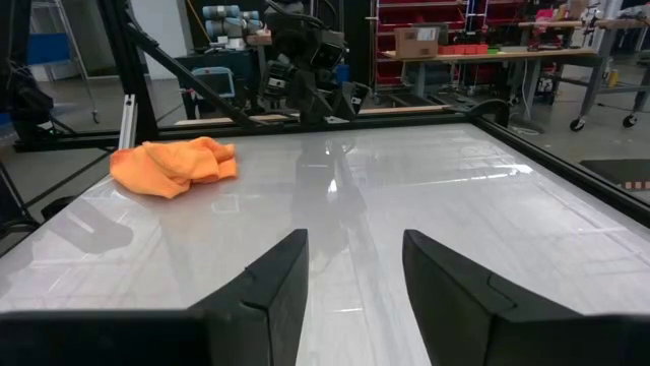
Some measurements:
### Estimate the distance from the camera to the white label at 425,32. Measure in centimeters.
298 centimeters

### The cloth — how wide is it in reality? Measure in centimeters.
8 centimeters

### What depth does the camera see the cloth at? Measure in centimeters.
47 centimeters

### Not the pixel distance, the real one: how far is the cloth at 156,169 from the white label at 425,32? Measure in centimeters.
307 centimeters

